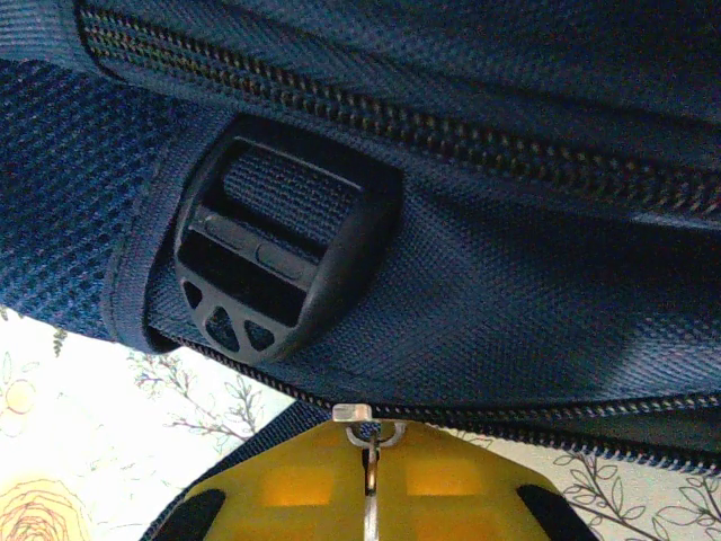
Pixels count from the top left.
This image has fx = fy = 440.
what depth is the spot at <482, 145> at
Around 6.1 centimeters.
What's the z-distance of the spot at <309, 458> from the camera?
It's 7.3 centimeters away.
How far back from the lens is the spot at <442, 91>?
It's about 6.2 centimeters away.
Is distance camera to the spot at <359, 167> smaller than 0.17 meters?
yes
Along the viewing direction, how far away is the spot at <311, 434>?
Somewhere near 8.1 centimeters.
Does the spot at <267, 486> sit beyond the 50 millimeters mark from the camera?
yes
